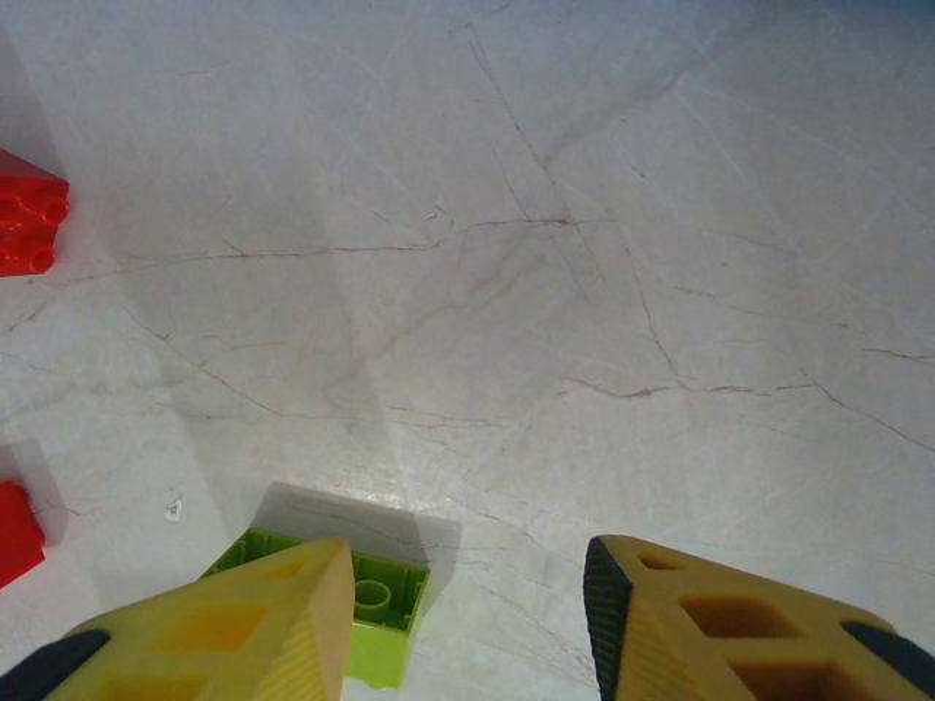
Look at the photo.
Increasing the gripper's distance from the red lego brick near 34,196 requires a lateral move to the right.
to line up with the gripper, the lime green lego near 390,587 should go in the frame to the right.
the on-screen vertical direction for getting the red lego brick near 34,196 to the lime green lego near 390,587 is down
